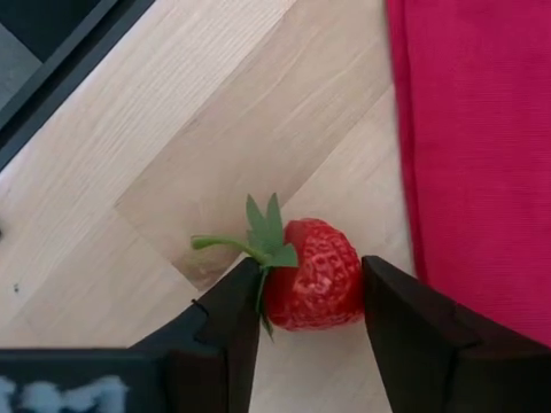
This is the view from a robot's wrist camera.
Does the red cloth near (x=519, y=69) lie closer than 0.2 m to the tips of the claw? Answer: yes
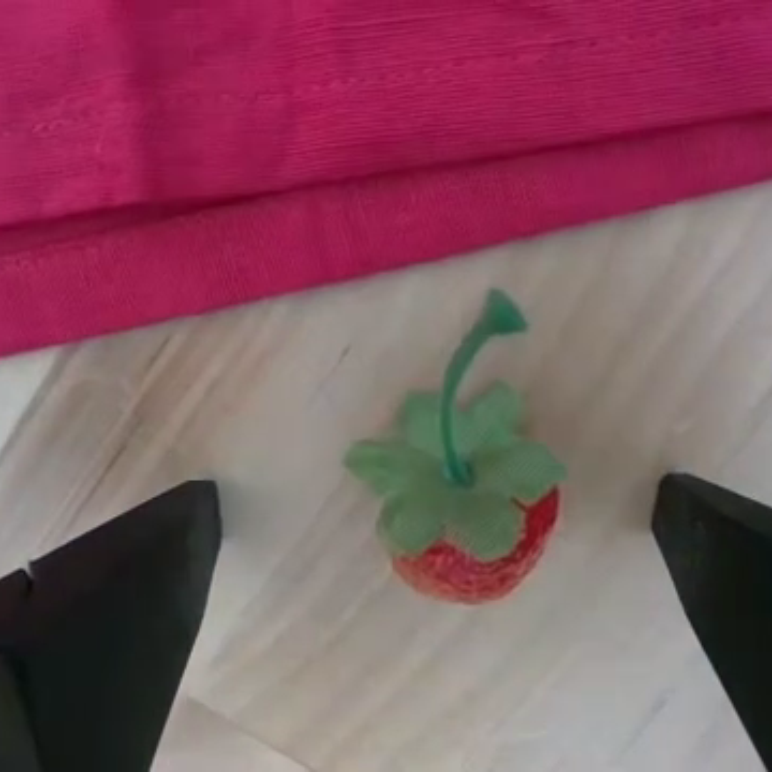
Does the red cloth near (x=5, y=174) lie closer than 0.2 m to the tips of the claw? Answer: yes
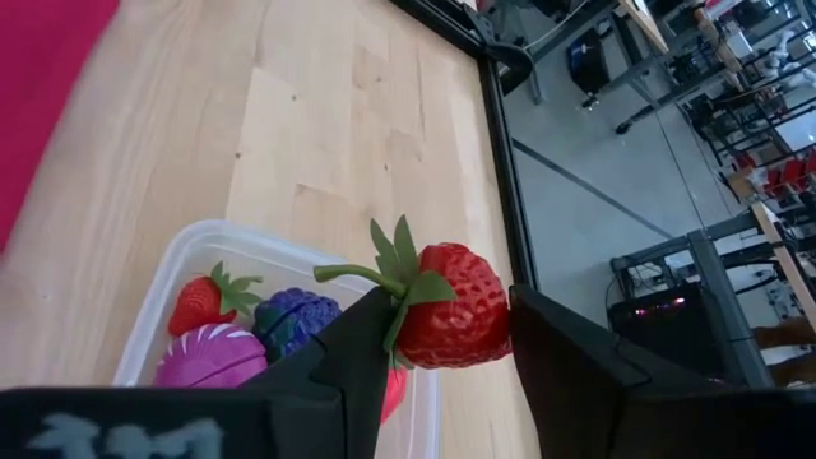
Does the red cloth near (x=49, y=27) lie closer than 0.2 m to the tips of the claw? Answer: no
